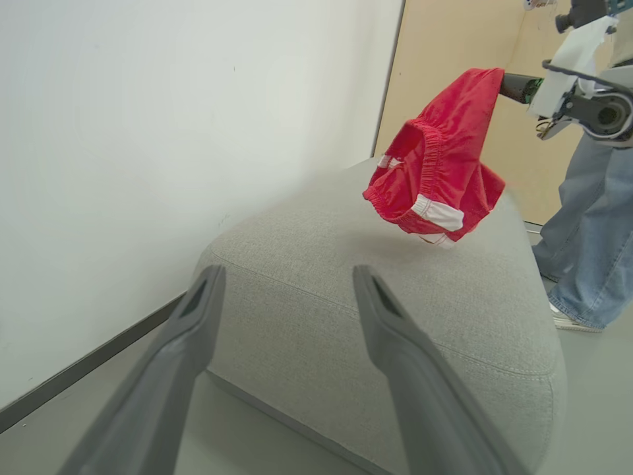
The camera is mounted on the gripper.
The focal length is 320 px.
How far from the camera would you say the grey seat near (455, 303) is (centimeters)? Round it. The grey seat near (455, 303) sits about 43 cm away.
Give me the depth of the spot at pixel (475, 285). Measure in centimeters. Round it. About 47 cm.
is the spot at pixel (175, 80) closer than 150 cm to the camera Yes
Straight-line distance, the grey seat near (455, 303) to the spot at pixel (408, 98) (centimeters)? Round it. It comes to 177 cm.
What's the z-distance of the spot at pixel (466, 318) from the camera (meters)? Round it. 0.42 m.
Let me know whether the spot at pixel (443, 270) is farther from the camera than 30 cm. Yes
